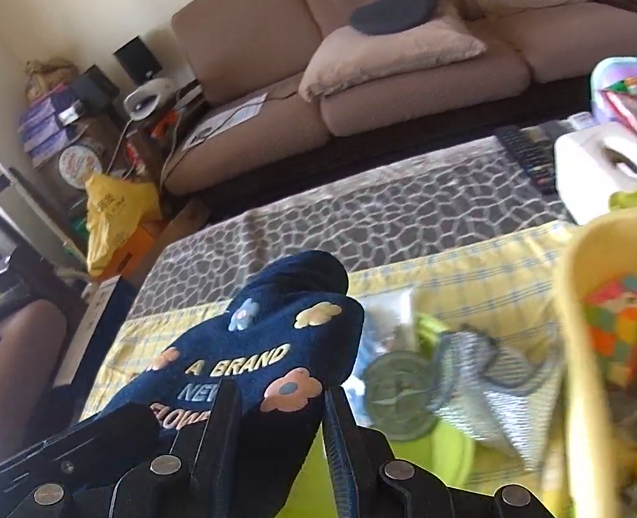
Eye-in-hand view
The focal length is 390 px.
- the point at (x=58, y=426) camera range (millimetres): 813
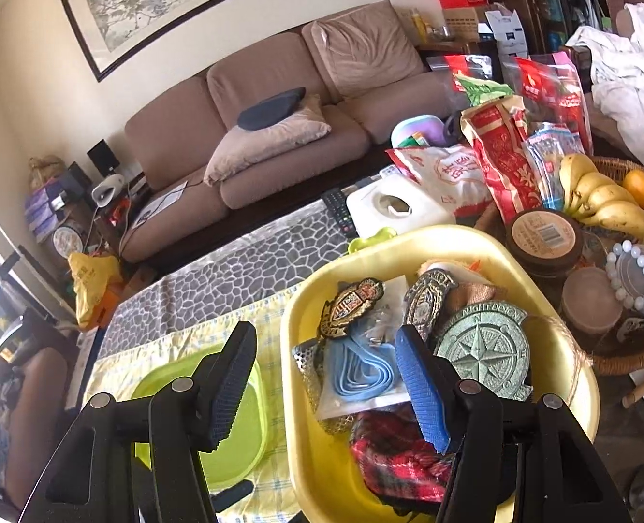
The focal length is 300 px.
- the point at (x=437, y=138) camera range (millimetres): 534
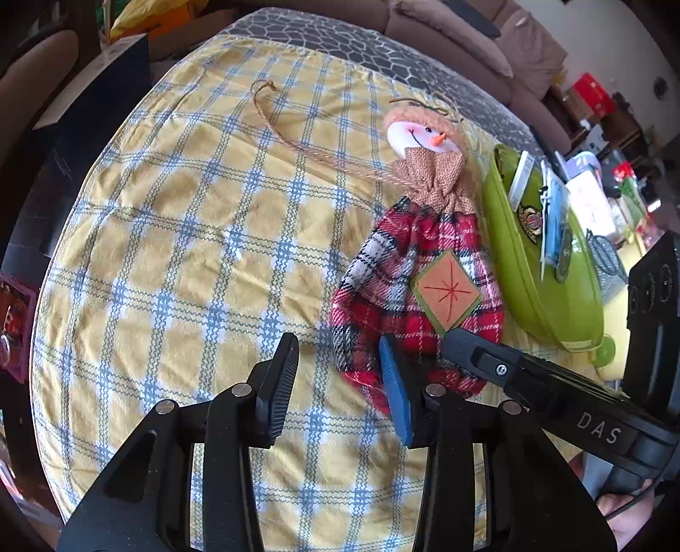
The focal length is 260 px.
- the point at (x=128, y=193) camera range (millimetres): 118
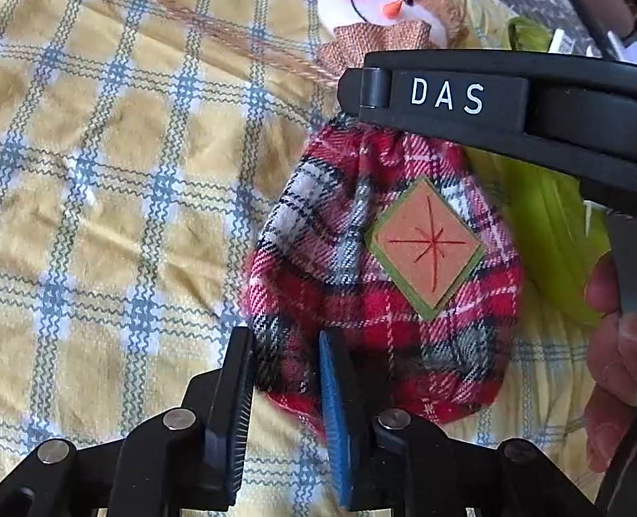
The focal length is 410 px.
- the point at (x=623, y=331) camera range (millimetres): 82
